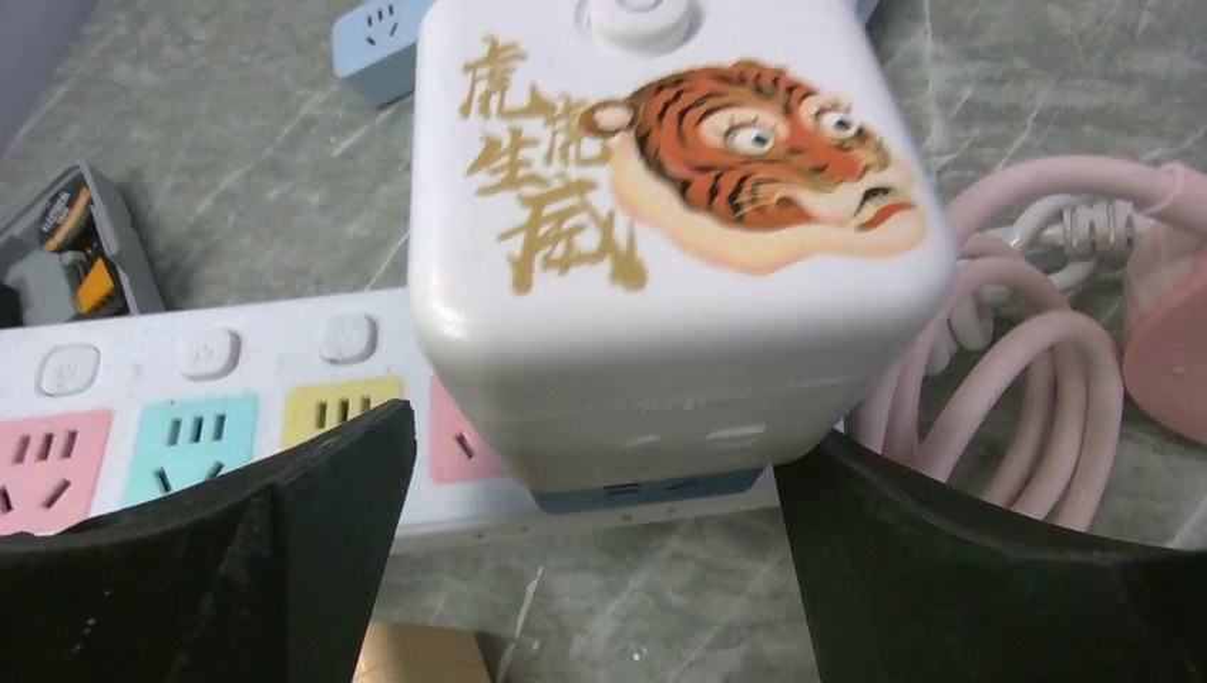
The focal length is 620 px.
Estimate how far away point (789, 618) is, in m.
0.192
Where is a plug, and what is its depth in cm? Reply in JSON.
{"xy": [375, 32], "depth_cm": 30.6}
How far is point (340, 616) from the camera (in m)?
0.110
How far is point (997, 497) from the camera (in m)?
0.181
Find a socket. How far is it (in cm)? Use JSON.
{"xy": [194, 441], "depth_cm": 17.2}
